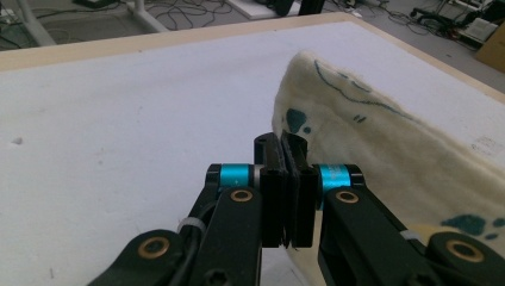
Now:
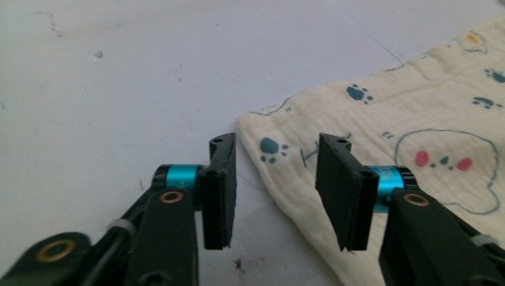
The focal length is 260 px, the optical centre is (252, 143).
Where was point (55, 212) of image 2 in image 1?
out of view
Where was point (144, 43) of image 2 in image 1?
[67, 128]
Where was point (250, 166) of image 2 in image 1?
hidden
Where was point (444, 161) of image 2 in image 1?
hidden
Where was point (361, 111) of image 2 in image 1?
hidden
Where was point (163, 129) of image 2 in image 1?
[81, 212]
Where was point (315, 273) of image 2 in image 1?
out of view
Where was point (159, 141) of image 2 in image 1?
[75, 225]
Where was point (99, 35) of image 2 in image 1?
[20, 121]
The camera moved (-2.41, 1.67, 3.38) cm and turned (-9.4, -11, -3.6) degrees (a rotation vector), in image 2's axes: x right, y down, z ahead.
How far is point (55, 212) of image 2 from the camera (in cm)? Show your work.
Match in image 1: out of view, so can't triangulate
Depth ≈ 11.3 cm
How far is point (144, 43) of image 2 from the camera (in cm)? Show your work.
Match in image 1: (67, 128)
Lens distortion: small
Without the rotation = (67, 128) rotated by (9.4, 11, 3.6) degrees = (133, 79)
Shift in y = 79 − 43 = 36 px
Pixels from centre = 79 − 143 = -64 px
Depth = (focal length × move down − pixels from centre × move ahead) ÷ shift = (260 × 1.67 − (-64) × 3.38) ÷ 36 = (434.2 − (-216.32)) ÷ 36 = 650.52 ÷ 36 = 18.1 cm
